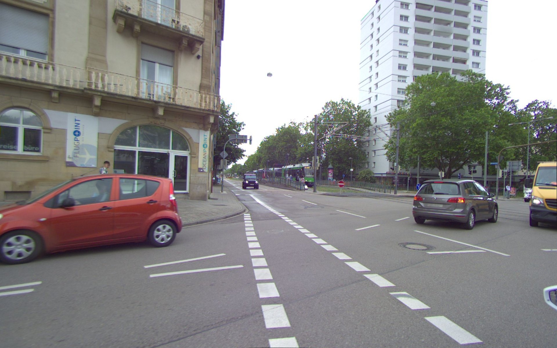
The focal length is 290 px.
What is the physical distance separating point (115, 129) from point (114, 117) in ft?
1.70

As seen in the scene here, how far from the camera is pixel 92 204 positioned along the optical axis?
5.53 m

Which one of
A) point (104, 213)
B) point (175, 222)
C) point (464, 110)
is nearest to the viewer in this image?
point (104, 213)

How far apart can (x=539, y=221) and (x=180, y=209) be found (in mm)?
11973

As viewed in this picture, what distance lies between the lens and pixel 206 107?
587 inches

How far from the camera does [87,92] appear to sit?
12152 mm

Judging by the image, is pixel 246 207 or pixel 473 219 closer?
pixel 473 219

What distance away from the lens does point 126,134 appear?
13.8 m

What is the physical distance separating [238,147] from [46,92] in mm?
33933

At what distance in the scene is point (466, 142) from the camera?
47.4 meters

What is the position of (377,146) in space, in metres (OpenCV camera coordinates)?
(24.03, -6.92, 70.54)

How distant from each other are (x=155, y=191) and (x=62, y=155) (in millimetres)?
8784

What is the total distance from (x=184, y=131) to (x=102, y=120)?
12.2ft

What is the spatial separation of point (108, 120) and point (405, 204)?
15.8 meters

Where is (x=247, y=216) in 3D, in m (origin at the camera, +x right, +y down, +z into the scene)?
(-1.22, 1.42, 10.44)

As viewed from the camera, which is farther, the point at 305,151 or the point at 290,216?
the point at 305,151

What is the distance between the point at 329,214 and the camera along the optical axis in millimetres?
11381

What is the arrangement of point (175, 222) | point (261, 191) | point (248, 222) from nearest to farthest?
1. point (175, 222)
2. point (248, 222)
3. point (261, 191)

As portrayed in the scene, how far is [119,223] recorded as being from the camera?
5.73 meters

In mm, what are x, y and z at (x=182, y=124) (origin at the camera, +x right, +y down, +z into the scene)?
(-5196, -2632, 15156)

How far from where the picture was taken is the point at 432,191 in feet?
30.6

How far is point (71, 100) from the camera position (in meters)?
12.3

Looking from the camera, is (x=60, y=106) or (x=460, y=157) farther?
(x=460, y=157)
